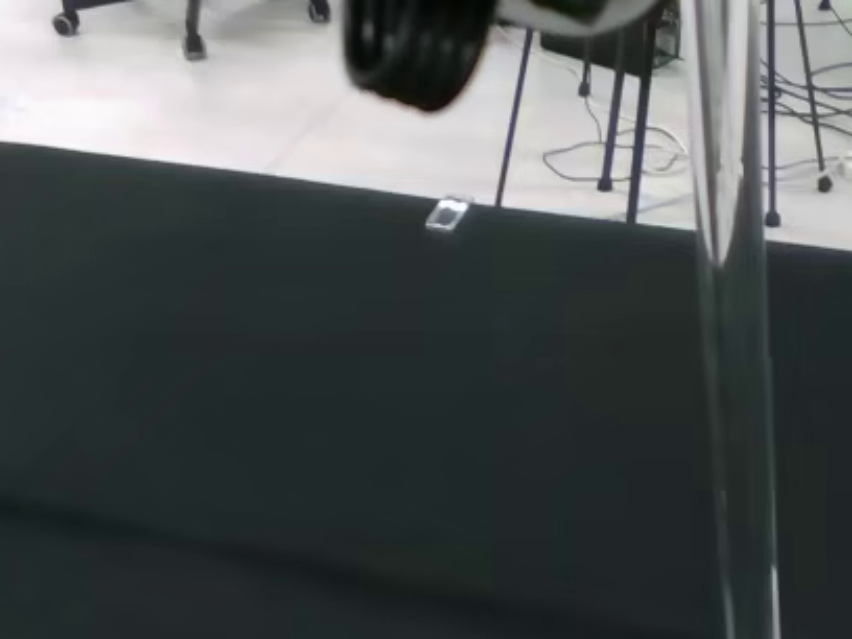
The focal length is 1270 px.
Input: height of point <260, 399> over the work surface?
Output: 0.000 m
